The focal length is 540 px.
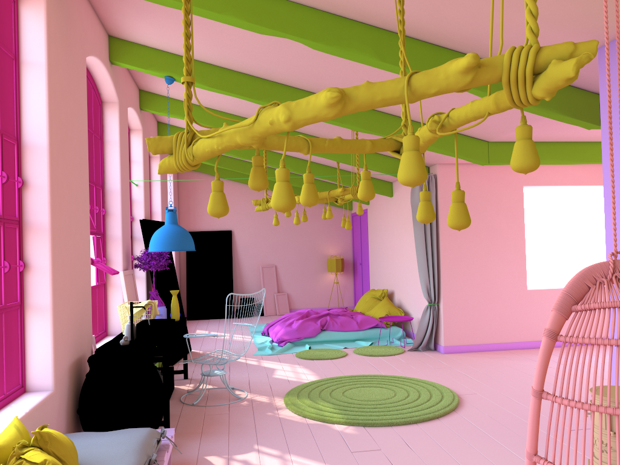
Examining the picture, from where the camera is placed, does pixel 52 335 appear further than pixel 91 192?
No

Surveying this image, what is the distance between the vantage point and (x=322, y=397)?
5868mm

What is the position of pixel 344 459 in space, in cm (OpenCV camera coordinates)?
(27, 175, 425)

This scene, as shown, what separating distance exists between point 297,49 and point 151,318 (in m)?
3.27

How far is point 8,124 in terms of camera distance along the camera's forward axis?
147 inches

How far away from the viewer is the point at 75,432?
14.4 ft

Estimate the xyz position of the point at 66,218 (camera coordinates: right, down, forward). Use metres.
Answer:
(-1.94, -0.16, 4.27)

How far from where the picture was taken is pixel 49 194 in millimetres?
3923

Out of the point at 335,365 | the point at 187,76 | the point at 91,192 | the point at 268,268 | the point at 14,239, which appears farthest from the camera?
the point at 268,268

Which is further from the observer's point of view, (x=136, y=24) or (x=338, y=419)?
(x=136, y=24)

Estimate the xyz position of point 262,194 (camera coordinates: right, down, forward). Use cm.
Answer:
(-123, -116, 1393)

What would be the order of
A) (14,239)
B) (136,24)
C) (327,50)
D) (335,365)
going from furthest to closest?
1. (335,365)
2. (136,24)
3. (327,50)
4. (14,239)

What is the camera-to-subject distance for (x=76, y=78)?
184 inches

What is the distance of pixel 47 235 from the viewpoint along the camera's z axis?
3.91m

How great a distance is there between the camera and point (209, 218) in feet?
45.0

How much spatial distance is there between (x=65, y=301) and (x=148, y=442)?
1.43 meters

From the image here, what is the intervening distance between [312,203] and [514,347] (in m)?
6.76

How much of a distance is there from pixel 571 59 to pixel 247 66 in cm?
478

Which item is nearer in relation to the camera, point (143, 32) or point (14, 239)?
point (14, 239)

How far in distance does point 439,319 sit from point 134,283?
15.1 feet

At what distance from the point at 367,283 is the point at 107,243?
24.7 ft

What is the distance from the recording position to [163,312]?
666 cm

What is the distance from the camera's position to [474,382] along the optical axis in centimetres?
648
